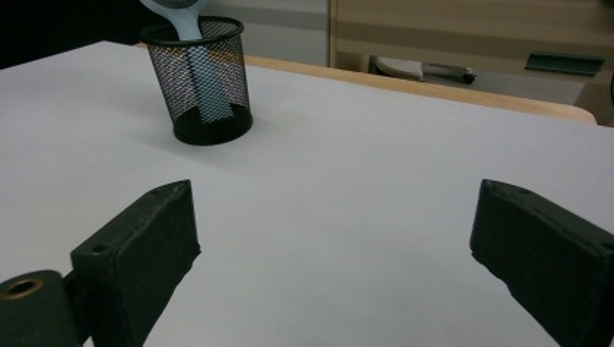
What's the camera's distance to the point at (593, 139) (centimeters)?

Its depth is about 29.3 cm.

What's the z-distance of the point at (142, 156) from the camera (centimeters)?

Roughly 29.2 cm.

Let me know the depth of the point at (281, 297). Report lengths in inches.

7.0 in.

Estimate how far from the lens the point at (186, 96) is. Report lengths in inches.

It's roughly 10.9 in from the lens.

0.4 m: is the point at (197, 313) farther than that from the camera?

no

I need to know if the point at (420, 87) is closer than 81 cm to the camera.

yes

